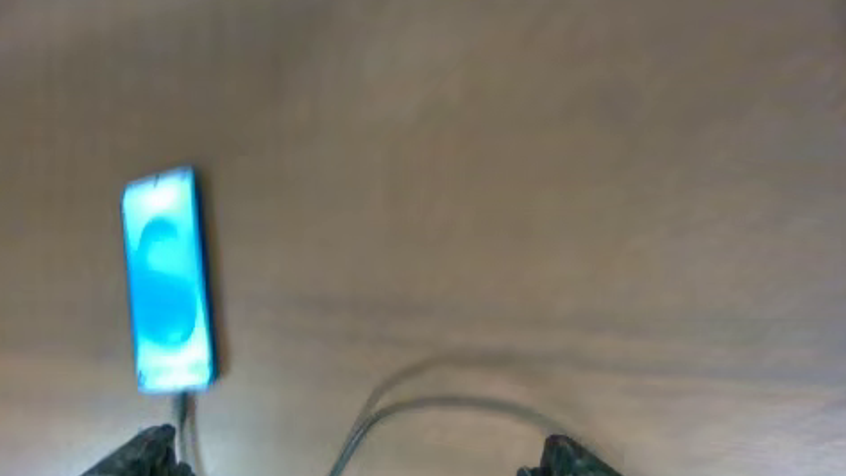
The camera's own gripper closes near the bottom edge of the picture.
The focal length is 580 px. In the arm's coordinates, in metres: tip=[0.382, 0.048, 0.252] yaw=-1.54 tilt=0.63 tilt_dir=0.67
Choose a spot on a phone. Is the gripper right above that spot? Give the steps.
Phone: at (170, 296)
Spot straight below the gripper: (543, 337)
Gap right in the picture ≈ -0.268 m
Gap up in the picture ≈ 0.020 m
Picture right, in the arm's axes = (cos(yaw), sin(yaw)) = (cos(-1.54), sin(-1.54)) = (0.031, -1.000)
Picture up, in the arm's axes = (-sin(yaw), cos(yaw)) = (1.000, 0.031)
Move = gap right · picture right + gap up · picture up = -0.268 · (0.031, -1.000) + 0.020 · (1.000, 0.031) = (0.012, 0.269) m
Goal = tip + move = (0.382, 0.048) + (0.012, 0.269) = (0.394, 0.317) m
Length of the move = √(0.012² + 0.269²) = 0.269 m
Lined up (within 0.02 m)? 0.269 ≥ 0.02, so no
